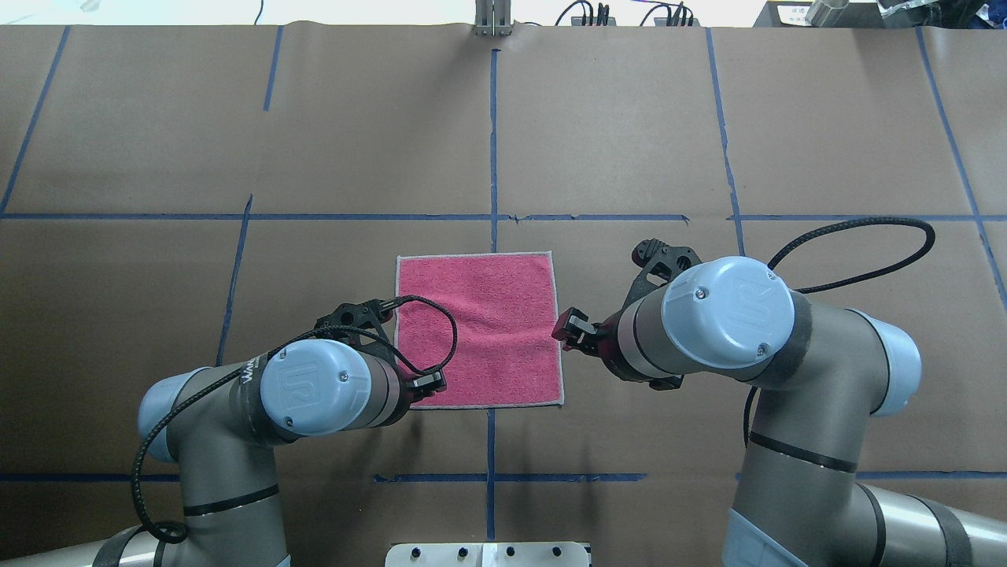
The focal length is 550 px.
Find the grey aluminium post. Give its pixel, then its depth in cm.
(492, 17), 98.9 cm
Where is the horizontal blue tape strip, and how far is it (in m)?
(4, 215), 0.890 m
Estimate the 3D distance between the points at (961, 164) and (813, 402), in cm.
82.9
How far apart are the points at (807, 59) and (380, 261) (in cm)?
86.4
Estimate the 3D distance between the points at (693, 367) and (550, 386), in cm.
39.4
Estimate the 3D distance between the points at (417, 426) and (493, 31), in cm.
71.2
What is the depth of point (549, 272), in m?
0.859
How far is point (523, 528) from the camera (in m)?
0.736
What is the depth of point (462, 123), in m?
0.968
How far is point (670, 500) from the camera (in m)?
0.753
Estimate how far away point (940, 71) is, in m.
1.017
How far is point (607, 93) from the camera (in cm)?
98.6
